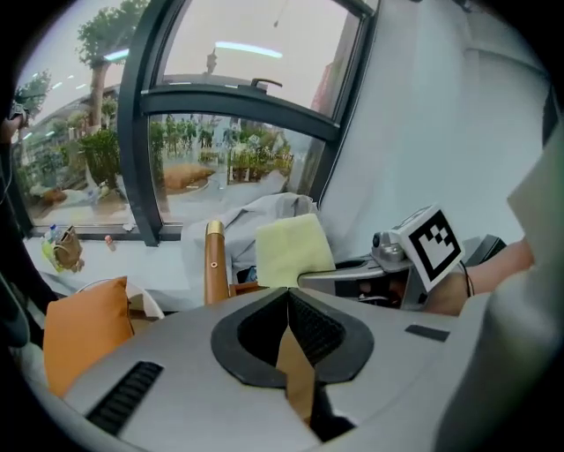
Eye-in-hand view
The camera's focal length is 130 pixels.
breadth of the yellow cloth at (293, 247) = 0.092m.
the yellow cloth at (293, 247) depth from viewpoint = 0.157m.
